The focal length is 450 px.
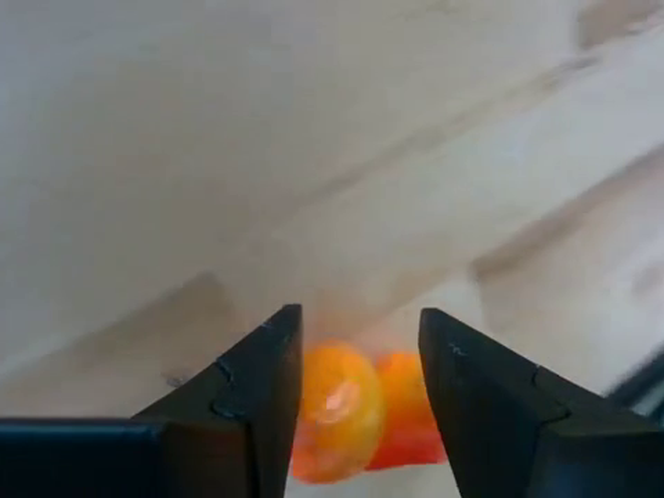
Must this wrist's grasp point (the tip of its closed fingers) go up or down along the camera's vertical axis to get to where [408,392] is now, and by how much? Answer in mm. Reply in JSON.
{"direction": "down", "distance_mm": 19}

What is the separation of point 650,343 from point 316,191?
177 millimetres

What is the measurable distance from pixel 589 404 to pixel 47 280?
101mm

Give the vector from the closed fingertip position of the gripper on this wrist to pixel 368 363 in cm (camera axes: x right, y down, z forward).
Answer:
(0.3, 1.1, 1.3)

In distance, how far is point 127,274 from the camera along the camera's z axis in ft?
0.32

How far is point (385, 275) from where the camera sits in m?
0.13

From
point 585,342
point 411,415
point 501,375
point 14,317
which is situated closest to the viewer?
point 501,375

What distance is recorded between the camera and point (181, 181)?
0.10 metres

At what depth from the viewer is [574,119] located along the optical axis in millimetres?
144

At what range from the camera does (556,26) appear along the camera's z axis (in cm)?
13.1

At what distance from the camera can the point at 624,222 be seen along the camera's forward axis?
168 mm

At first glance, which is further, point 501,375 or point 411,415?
point 411,415

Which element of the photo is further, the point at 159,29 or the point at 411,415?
the point at 411,415

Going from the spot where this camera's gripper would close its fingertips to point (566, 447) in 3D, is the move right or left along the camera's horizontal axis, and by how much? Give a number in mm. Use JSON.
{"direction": "right", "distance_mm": 21}

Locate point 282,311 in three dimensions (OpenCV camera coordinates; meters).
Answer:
(-0.011, 0.014, 0.100)

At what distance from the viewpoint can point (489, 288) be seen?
0.15 m

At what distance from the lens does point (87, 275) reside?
0.10 metres

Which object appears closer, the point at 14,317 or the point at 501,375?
the point at 501,375

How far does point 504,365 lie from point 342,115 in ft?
0.23

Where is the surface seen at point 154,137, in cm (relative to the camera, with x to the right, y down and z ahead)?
(-3.8, -2.4, 9.4)

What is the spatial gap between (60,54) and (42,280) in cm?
4.5

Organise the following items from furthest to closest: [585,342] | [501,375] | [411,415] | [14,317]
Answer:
[585,342] → [411,415] → [14,317] → [501,375]

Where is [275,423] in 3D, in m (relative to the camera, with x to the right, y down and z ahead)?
(-0.009, 0.029, 0.073)

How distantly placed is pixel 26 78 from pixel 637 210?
19.3 cm

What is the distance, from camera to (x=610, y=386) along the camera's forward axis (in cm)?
19.4

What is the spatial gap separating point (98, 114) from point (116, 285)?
0.121 ft

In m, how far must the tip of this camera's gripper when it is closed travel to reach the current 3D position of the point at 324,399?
0.02
